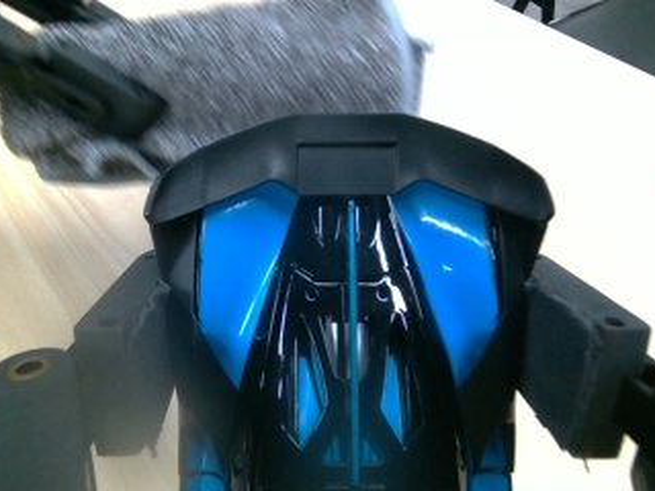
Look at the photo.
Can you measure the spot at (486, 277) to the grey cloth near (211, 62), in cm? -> 11.6 centimeters.
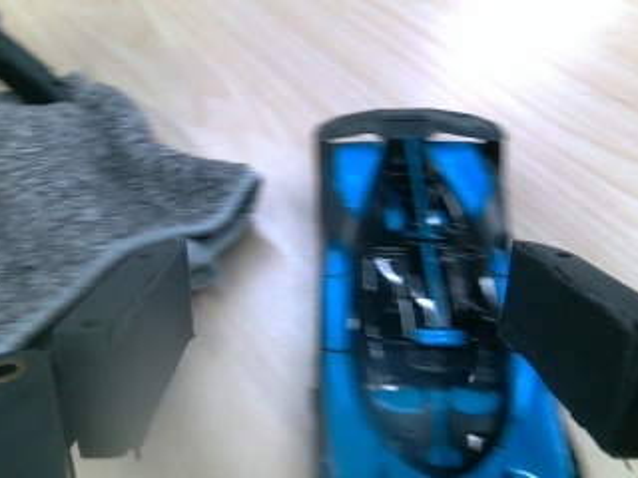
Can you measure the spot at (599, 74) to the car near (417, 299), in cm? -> 17.9 centimeters.
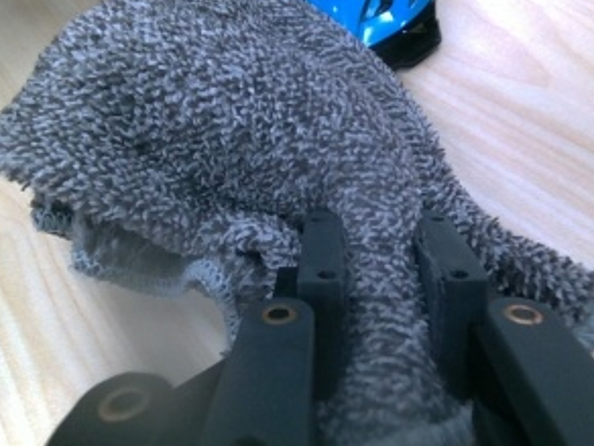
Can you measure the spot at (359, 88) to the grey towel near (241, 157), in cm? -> 3.4 centimeters.
